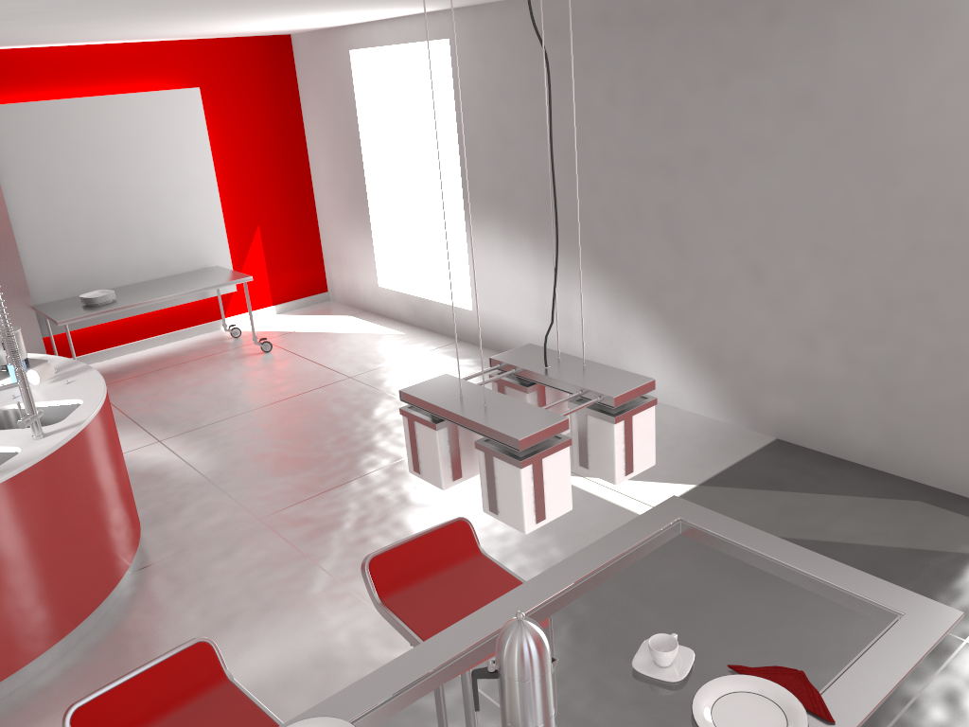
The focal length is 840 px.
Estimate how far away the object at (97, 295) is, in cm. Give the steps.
Endpoints: (79, 297), (115, 294)
Physical size ~ 28.7 cm
Apparent size = sqrt((115 - 79)**2 + (297 - 294)**2) = 36 px
Distance = focal length * physical size / apparent size = 840 * 28.7 / 36 = 669.7 cm
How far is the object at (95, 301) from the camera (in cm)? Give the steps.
Endpoints: (79, 299), (116, 299)
Physical size ~ 28.7 cm
Apparent size = 116 - 79 = 37 px
Distance = focal length * physical size / apparent size = 840 * 28.7 / 37 = 651.6 cm
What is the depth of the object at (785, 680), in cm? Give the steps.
Endpoints: (728, 665), (834, 724)
Physical size ~ 24.6 cm
Apparent size = sqrt((834 - 728)**2 + (724 - 665)**2) = 121 px
Distance = focal length * physical size / apparent size = 840 * 24.6 / 121 = 170.8 cm
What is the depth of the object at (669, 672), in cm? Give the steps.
Endpoints: (635, 653), (691, 668)
Physical size ~ 12.3 cm
Apparent size = sqrt((691 - 635)**2 + (668 - 653)**2) = 58 px
Distance = focal length * physical size / apparent size = 840 * 12.3 / 58 = 178.1 cm
